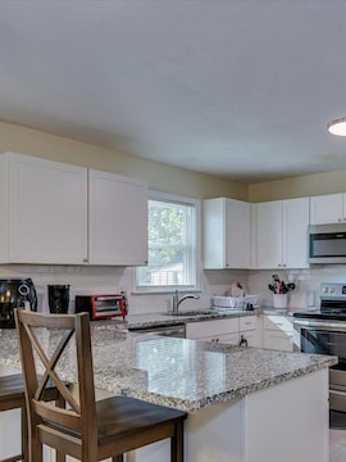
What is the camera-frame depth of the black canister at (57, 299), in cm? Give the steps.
Opposite edges: (58, 284), (58, 313)
Physical span parallel to the image plane ≈ 22.6 cm
Span in pixels = 313 - 284 = 29 px
Focal length ≈ 450 px
Depth = focal length * physical span / span in pixels = 450 * 22.6 / 29 = 350.7 cm
